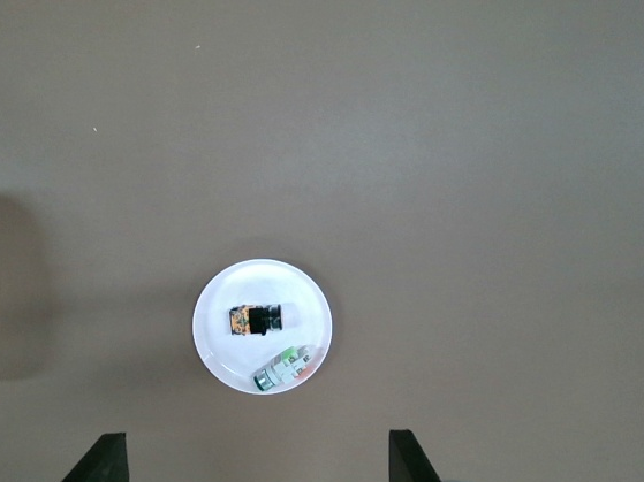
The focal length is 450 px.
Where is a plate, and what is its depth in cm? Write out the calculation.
Position in the image: (232, 357)
Edges: (192, 326), (331, 326)
Apparent span = 331 − 192 = 139 px
True span ≈ 18.5 cm
Distance from the camera = focal length × true span / apparent span = 450 × 18.5 / 139 = 59.9 cm
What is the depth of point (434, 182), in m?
0.581
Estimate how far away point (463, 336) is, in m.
0.611
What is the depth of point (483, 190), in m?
0.582
